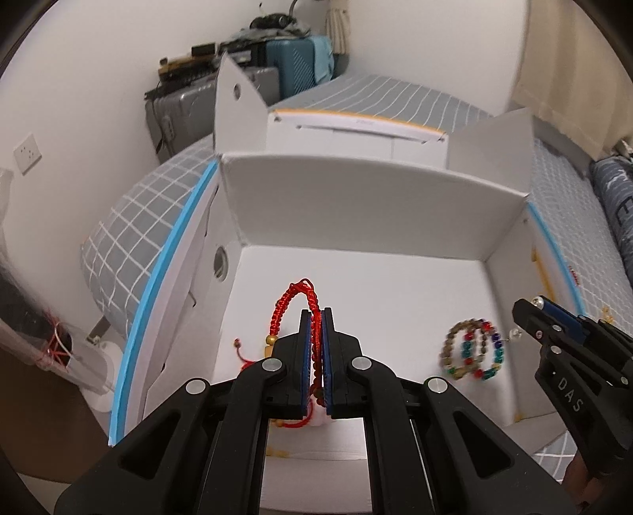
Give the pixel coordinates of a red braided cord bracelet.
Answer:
(279, 309)

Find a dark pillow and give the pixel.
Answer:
(617, 222)

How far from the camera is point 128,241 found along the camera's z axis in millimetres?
282

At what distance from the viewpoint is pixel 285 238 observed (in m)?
0.273

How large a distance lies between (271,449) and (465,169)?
463 millimetres

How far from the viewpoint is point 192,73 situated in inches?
21.20

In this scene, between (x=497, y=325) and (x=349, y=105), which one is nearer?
(x=497, y=325)

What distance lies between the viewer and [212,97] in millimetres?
541

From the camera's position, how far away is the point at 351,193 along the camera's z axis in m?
0.220

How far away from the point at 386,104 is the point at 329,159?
79.1 centimetres

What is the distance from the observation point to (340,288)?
10.05 inches

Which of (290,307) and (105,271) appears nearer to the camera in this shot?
(290,307)

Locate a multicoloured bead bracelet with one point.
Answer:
[473,349]

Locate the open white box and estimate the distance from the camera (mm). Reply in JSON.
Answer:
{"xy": [376, 198], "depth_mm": 223}

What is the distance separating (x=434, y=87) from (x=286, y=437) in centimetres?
135.3

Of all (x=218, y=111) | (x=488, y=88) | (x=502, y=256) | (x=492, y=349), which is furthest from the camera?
(x=488, y=88)

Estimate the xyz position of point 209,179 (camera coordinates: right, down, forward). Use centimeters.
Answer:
(-8.5, -6.5, 17.7)

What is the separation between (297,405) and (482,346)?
0.234 meters

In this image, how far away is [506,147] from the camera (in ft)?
0.728

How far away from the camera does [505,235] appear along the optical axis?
234mm

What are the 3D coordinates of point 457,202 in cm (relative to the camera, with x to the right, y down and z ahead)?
(14.7, -5.9, 21.4)
